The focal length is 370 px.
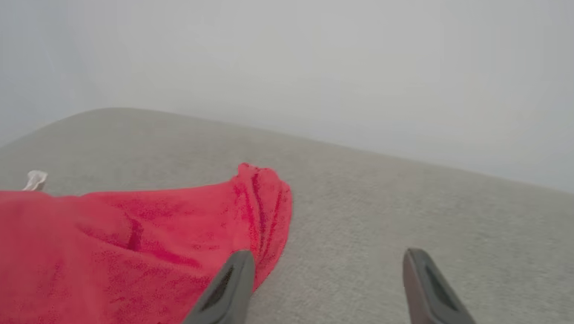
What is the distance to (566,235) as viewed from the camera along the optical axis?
10.78 inches

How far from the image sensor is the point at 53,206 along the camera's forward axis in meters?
0.23

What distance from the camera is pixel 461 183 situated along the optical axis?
35.0 cm

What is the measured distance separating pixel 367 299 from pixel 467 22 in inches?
14.36

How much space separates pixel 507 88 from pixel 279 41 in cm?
32.1

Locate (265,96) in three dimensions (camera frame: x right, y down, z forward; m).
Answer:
(-0.034, -0.107, 0.632)

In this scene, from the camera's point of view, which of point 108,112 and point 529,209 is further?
point 108,112

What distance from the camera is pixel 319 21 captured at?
1.729 feet

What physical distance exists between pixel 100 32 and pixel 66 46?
0.13 meters

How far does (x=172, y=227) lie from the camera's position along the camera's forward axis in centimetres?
27.8

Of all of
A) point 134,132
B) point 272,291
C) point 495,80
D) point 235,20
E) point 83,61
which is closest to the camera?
point 272,291

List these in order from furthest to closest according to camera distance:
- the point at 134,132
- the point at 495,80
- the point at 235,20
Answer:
the point at 235,20, the point at 134,132, the point at 495,80

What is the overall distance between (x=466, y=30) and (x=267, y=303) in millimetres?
396

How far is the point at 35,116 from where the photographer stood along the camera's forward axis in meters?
0.95

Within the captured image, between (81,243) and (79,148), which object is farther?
(79,148)

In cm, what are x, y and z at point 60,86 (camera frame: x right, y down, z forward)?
(-52.2, -17.2, 91.1)

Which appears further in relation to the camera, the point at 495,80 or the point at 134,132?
the point at 134,132

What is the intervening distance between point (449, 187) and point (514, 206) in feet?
0.19

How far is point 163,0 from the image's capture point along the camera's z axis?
640 millimetres

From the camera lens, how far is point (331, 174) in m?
0.37

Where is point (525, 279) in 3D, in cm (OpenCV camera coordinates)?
(16.6, 8.2, 23.7)

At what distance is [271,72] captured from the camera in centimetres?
60.3

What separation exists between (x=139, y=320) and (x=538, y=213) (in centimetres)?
31.9
